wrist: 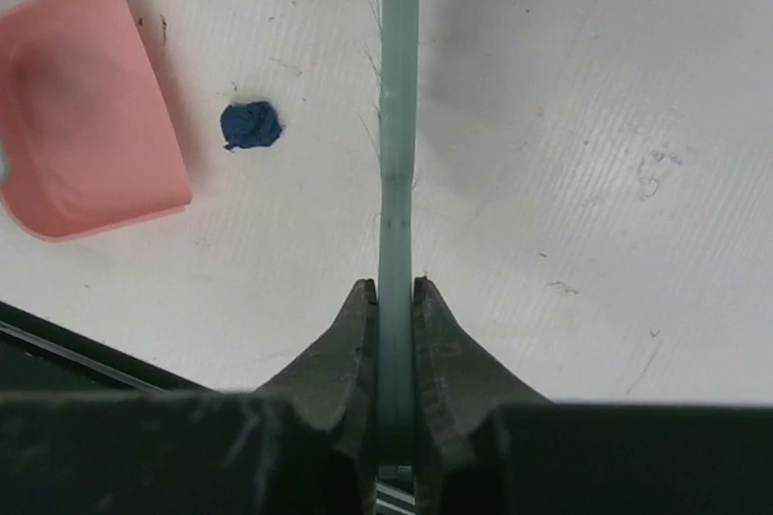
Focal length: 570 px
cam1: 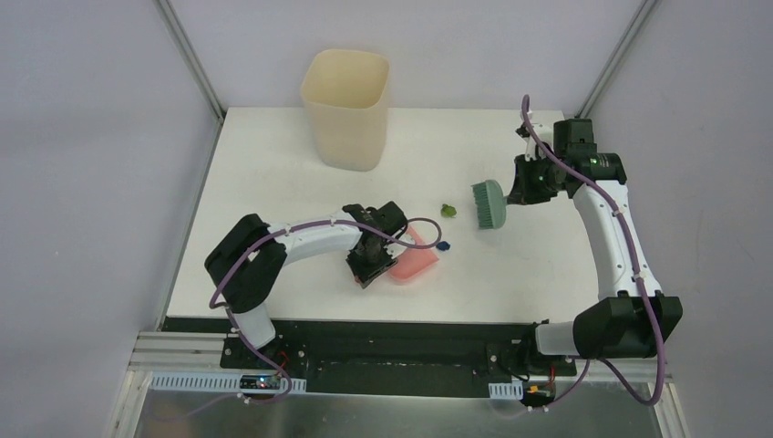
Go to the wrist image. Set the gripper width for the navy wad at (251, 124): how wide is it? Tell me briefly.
The navy wad at (251, 124) measures 3.6 cm across.
